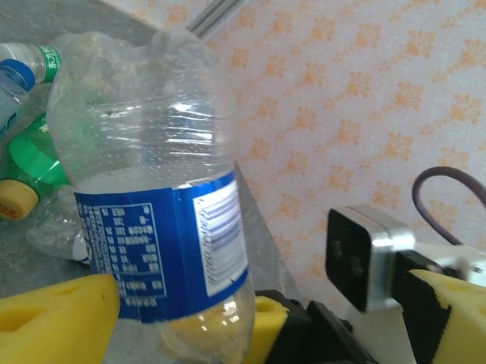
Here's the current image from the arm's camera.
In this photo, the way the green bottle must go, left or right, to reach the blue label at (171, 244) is right.
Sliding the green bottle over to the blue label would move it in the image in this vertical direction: down.
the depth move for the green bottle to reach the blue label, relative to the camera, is closer
